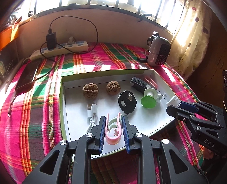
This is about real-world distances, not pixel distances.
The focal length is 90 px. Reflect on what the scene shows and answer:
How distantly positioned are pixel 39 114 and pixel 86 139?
0.421 ft

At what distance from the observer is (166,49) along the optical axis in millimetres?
267

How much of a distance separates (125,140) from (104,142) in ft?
0.18

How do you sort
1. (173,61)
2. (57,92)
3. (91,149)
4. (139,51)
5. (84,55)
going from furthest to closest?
(173,61)
(139,51)
(84,55)
(57,92)
(91,149)

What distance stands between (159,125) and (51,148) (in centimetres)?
20.7

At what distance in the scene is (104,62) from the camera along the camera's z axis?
0.884 feet

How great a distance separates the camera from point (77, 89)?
0.17 m

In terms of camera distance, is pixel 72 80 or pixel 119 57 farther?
pixel 119 57

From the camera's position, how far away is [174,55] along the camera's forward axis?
557mm

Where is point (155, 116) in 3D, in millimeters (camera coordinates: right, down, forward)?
(91, 44, 170)

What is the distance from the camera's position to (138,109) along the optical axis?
17.2cm

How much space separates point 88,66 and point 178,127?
0.948 ft

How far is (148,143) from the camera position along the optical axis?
0.214 feet

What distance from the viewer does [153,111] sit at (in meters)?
0.18

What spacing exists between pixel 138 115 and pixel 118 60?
0.21 metres

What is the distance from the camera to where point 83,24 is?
0.29m

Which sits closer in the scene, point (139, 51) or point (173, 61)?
point (139, 51)

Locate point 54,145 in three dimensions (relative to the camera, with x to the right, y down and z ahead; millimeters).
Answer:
(-92, 78, 98)

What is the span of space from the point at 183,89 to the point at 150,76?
0.19m

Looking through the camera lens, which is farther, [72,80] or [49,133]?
[72,80]

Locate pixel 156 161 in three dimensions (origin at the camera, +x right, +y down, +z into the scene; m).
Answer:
(0.072, 0.110, 0.103)

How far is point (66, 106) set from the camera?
144 millimetres

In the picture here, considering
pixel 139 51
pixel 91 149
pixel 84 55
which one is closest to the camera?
pixel 91 149
